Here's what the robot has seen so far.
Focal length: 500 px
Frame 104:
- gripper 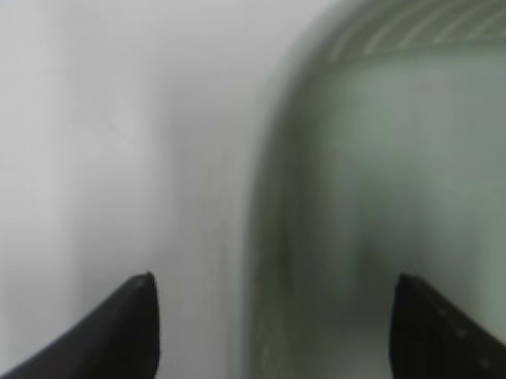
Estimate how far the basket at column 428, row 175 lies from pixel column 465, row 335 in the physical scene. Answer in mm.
68
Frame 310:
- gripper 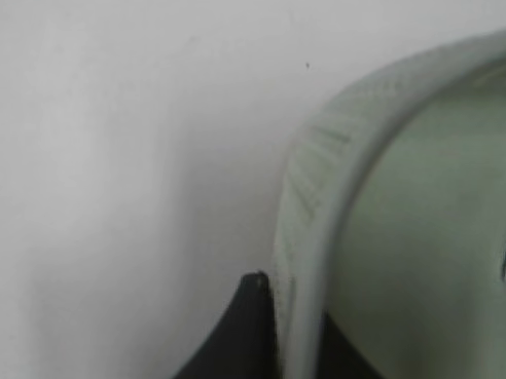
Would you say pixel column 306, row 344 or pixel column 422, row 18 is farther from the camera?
pixel column 422, row 18
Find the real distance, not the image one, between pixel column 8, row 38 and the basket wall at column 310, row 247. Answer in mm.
125
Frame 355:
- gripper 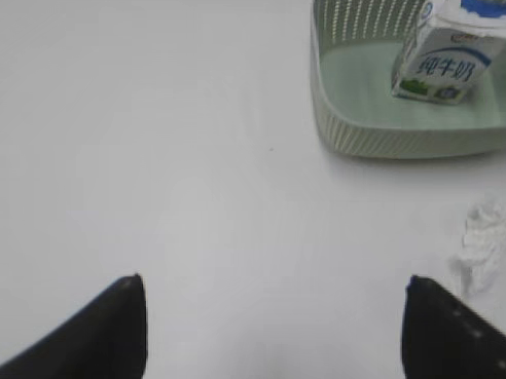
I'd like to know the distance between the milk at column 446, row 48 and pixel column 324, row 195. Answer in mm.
162
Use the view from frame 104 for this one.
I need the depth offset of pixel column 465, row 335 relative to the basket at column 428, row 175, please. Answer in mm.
-59
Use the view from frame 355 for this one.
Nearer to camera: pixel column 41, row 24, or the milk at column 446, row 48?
milk at column 446, row 48
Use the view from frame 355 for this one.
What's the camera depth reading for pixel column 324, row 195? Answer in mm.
463
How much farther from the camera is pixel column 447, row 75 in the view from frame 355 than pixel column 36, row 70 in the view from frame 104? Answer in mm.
300
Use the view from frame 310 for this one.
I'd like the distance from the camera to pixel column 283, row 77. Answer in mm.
179
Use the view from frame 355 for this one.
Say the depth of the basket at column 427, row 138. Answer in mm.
400
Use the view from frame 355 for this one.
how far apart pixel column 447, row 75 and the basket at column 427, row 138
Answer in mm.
83
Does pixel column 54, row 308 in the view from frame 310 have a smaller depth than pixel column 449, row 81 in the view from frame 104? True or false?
False
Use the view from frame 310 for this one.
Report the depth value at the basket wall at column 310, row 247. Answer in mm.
183
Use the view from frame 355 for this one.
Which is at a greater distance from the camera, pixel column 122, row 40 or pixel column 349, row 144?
pixel column 122, row 40
